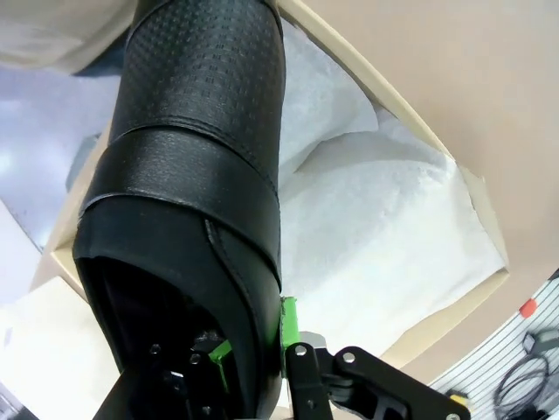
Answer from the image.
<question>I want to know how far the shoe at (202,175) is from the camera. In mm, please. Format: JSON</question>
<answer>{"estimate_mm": 86}</answer>
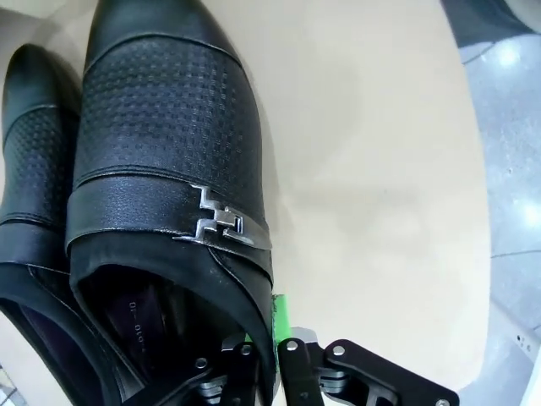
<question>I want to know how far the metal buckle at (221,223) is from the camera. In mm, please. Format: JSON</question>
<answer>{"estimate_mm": 97}</answer>
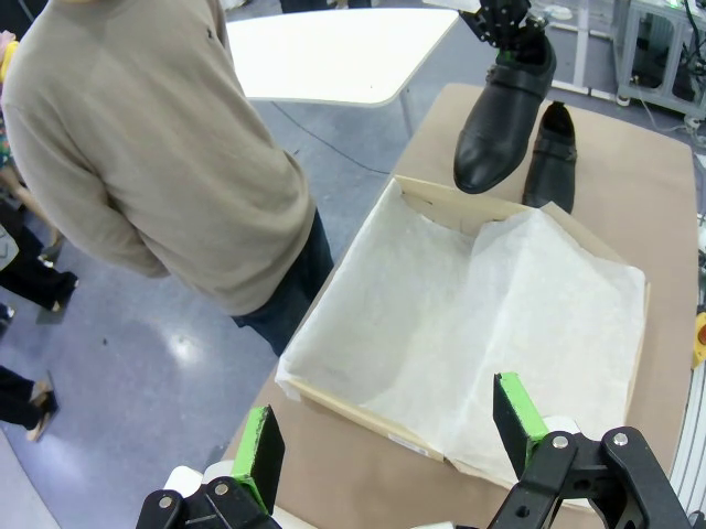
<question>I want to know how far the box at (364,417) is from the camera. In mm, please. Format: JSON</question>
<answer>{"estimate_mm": 404}</answer>
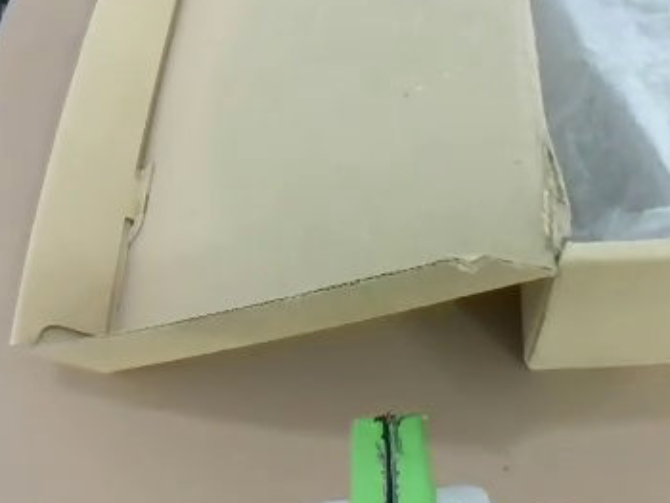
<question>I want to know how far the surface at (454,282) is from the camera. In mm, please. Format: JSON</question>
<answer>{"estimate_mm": 163}</answer>
